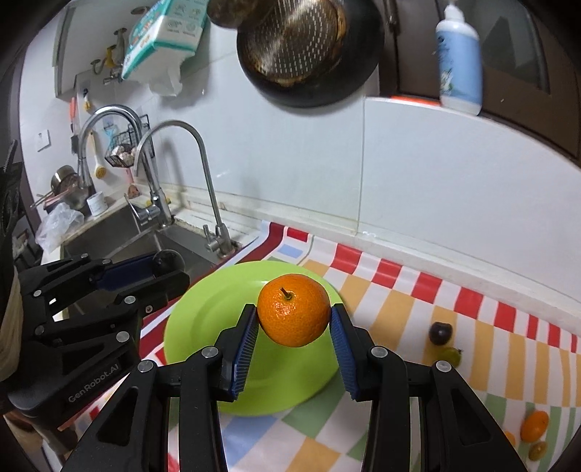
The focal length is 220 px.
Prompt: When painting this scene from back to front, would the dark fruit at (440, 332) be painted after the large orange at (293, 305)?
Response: no

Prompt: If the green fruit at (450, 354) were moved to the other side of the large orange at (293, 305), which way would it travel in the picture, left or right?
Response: left

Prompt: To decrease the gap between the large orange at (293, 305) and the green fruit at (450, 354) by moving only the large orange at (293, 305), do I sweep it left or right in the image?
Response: right

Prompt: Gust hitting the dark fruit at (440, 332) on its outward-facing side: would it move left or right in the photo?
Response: left

